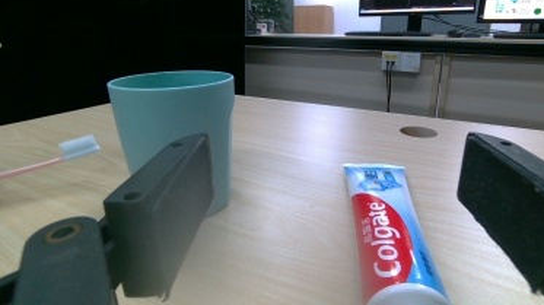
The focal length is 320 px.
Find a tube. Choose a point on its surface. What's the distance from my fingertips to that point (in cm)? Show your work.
Where the fingertips would meet: pixel (333, 147), depth ≈ 11.2 cm
Tube: pixel (390, 240), depth ≈ 15.9 cm
Ahead = object depth − fingertip depth = 15.9 − 11.2 = 4.7 cm
Right of the fingertips ≈ 3.2 cm
Down from the fingertips ≈ 4.9 cm
Total distance = √(ahead² + right² + down²) = √(4.7² + 3.2² + 4.9²) = 7.5 cm
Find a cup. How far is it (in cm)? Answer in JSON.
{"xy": [175, 126], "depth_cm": 20.1}
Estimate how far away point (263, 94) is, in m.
1.756
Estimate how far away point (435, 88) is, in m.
1.394
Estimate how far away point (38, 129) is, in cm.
44.7
